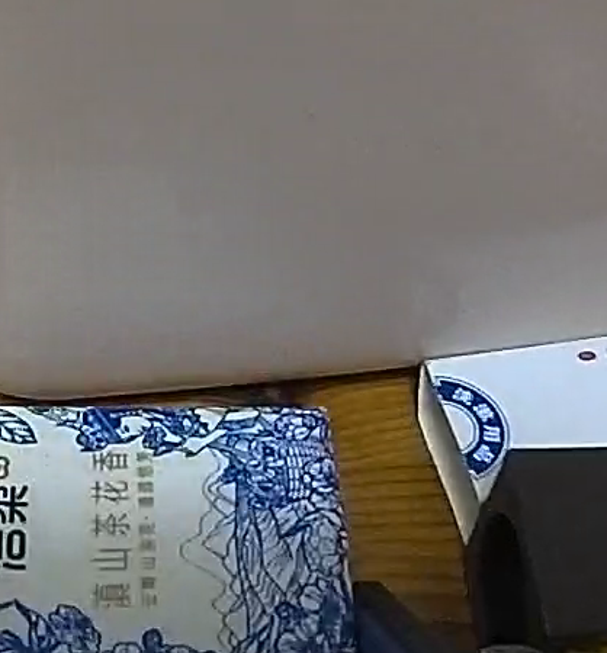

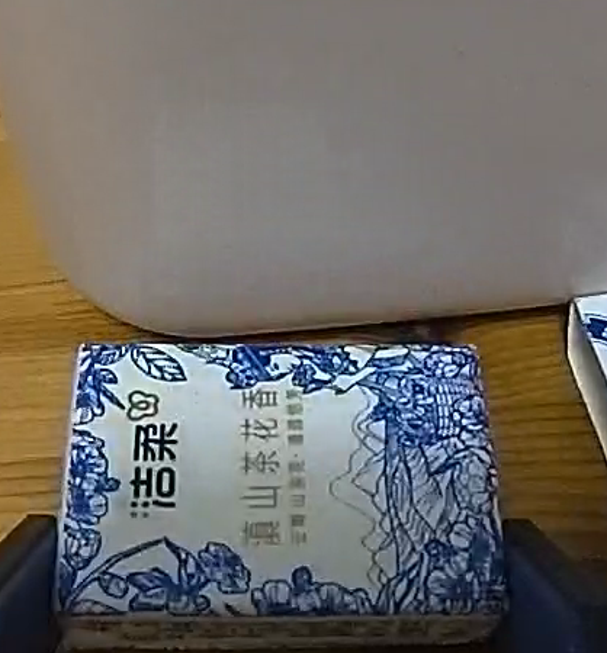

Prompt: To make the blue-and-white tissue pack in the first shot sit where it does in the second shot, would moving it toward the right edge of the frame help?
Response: Yes.

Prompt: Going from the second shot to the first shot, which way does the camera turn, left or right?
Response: Right.

